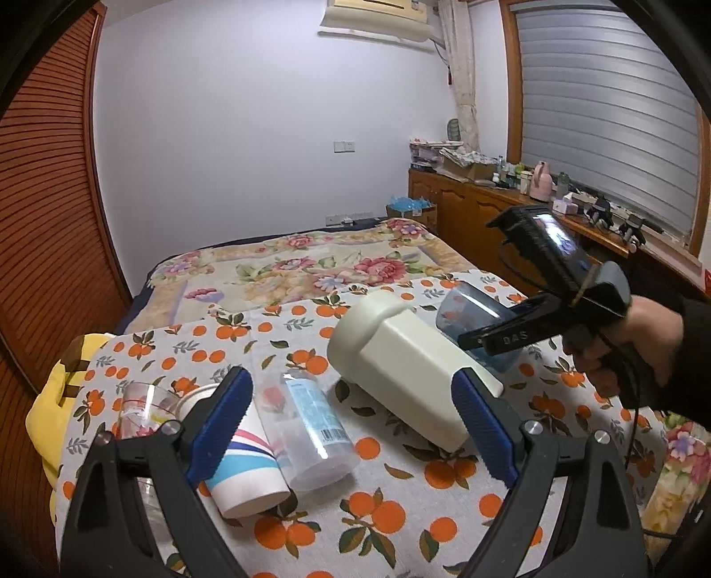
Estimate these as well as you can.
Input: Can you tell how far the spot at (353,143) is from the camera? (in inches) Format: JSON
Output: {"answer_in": 76.0}
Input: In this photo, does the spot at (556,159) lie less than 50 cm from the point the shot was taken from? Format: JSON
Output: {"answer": false}
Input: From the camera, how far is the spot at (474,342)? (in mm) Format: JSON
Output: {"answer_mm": 251}
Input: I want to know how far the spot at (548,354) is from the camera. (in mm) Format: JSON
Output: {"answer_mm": 283}
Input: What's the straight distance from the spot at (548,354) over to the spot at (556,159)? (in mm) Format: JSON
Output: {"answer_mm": 1757}
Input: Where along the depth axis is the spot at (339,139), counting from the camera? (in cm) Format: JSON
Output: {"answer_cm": 187.7}
